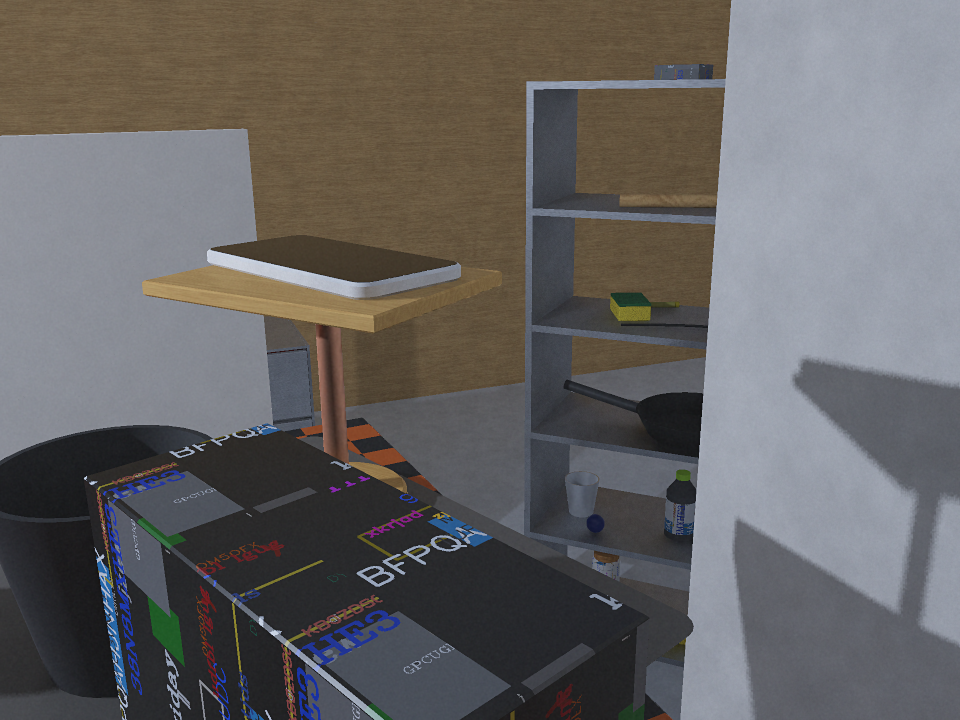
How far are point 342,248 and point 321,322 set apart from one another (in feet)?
0.34

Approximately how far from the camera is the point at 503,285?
3448mm

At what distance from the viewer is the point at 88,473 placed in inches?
14.71

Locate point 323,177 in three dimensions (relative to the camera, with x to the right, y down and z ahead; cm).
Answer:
(-55.4, -64.6, 307.3)

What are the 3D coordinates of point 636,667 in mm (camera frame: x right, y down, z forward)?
(37, 72, 204)

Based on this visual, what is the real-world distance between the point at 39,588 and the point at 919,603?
1.799 feet

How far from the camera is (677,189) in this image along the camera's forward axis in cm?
361.9

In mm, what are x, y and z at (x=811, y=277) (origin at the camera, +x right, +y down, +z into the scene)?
(245, -61, 642)

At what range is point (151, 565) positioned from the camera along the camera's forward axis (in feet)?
0.82

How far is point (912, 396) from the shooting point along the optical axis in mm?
579

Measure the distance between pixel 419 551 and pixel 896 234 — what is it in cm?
46.7

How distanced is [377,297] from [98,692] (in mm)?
196

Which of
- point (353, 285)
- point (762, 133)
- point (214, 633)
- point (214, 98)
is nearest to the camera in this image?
point (214, 633)

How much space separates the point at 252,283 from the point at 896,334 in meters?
0.42

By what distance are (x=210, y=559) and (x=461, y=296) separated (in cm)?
22.4

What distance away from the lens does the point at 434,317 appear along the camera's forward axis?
337.7 cm

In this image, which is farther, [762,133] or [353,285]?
[762,133]

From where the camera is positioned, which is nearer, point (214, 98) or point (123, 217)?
point (123, 217)

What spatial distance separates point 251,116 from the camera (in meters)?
2.93

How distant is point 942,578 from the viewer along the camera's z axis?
57.8cm

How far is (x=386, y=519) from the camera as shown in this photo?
0.816ft

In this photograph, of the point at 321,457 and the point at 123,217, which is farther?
the point at 123,217

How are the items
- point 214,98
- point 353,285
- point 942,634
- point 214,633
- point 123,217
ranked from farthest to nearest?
point 214,98, point 123,217, point 942,634, point 353,285, point 214,633
